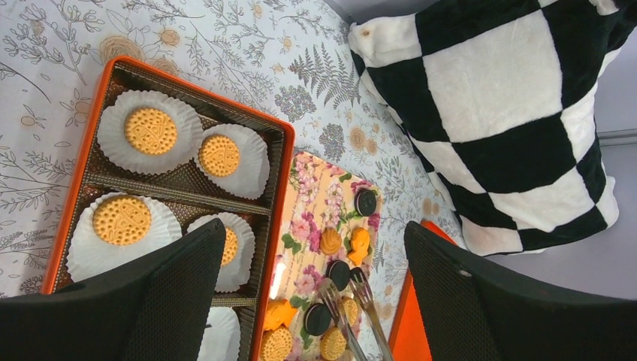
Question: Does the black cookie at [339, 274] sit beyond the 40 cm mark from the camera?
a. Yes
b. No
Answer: a

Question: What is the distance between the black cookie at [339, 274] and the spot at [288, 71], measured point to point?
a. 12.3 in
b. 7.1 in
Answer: a

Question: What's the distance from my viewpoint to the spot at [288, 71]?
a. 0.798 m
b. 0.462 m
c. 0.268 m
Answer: b

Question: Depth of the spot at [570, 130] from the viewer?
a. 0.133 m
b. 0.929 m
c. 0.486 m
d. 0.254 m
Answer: c

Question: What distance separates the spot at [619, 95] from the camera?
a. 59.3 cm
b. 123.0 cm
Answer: a

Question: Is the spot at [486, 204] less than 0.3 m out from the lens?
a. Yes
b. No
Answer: b

